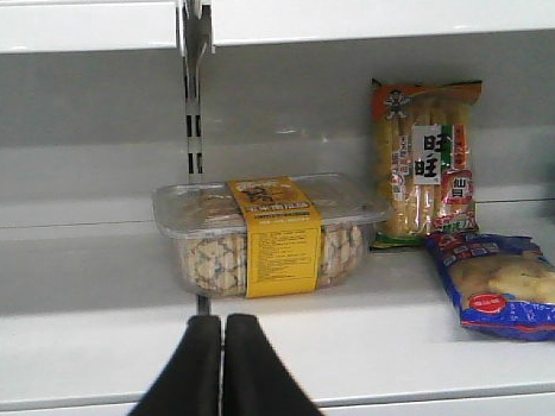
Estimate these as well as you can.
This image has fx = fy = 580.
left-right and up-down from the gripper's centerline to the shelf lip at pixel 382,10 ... 0.094 metres to the right, 0.060 metres up
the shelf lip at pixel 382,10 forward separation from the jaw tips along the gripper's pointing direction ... 0.262 metres
